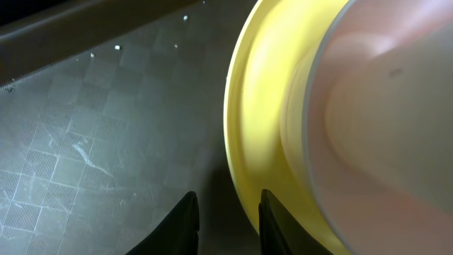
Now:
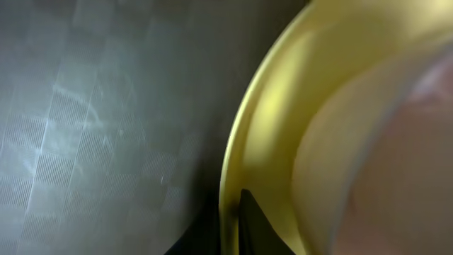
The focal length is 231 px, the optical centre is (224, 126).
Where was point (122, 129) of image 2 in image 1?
[136, 193]
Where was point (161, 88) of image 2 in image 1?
[168, 161]
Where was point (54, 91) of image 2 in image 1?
[86, 166]
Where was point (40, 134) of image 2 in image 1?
[72, 199]
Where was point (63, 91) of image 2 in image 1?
[93, 165]
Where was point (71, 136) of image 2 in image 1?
[96, 199]
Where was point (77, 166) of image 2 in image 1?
[99, 223]
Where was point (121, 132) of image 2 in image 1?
[135, 195]
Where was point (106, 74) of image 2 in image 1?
[126, 151]
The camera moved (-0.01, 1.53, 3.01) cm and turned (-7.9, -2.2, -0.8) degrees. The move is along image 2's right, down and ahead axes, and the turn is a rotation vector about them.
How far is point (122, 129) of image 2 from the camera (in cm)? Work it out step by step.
Same point in image 1: (136, 193)
Lens distortion: small
With the camera's turn undone = (136, 193) rotated by (7.9, 2.2, 0.8) degrees = (148, 158)
Disparity in y = 158 - 129 = 29 px
Pixels from centre = 158 - 126 = 32 px
Depth = (focal length * move down - pixels from centre * move ahead) / disparity = (231 * 1.53 - 32 * 3.01) / 29 = (353.43 - 96.32) / 29 = 257.11 / 29 = 8.9 cm
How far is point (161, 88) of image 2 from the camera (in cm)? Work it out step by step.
Same point in image 1: (168, 161)
Lens distortion: small
With the camera's turn undone = (168, 161) rotated by (7.9, 2.2, 0.8) degrees = (178, 128)
Disparity in y = 128 - 88 = 40 px
Pixels from centre = 128 - 126 = 2 px
Depth = (focal length * move down - pixels from centre * move ahead) / disparity = (231 * 1.53 - 2 * 3.01) / 40 = (353.43 - 6.02) / 40 = 347.41 / 40 = 8.7 cm
